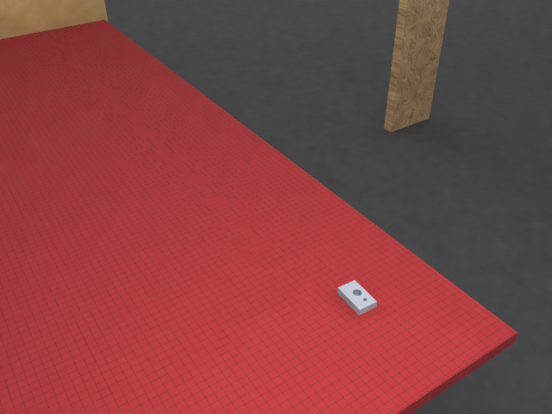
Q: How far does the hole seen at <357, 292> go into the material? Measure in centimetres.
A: 1 cm.
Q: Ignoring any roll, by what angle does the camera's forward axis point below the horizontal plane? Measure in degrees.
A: 36 degrees.
